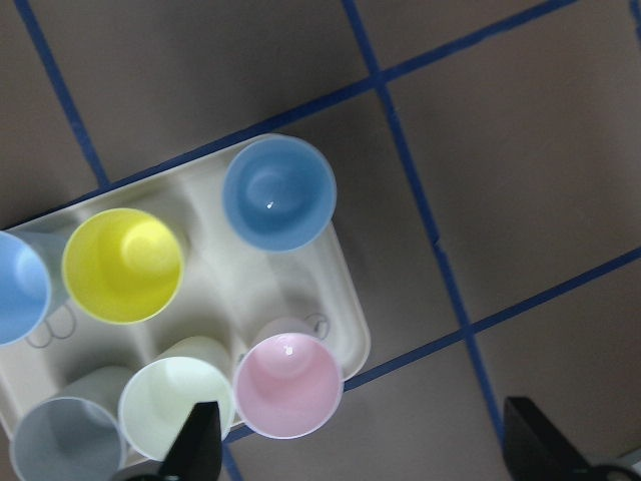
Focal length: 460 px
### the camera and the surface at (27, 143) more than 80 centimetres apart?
no

